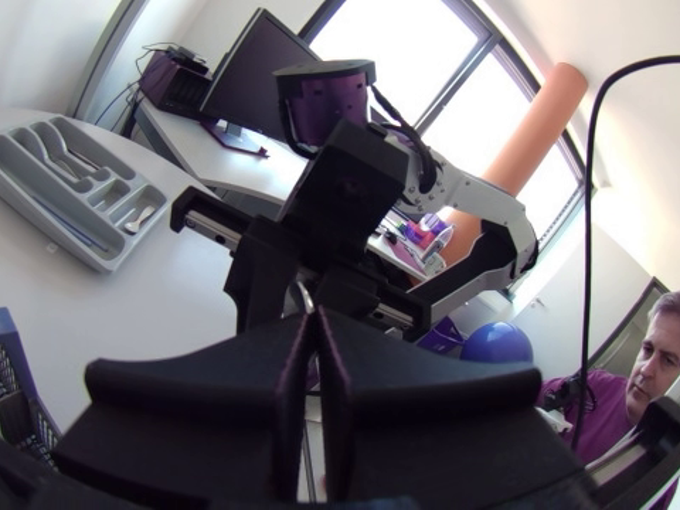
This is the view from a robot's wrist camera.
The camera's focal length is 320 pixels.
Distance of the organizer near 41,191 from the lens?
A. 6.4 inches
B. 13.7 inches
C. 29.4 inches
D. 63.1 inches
B
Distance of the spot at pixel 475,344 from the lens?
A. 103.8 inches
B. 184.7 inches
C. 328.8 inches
A
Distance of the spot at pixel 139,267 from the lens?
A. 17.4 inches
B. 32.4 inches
A
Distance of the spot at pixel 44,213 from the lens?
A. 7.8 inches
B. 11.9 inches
B
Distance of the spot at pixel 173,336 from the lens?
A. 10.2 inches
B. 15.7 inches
B
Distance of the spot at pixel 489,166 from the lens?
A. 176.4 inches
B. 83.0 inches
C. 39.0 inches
B
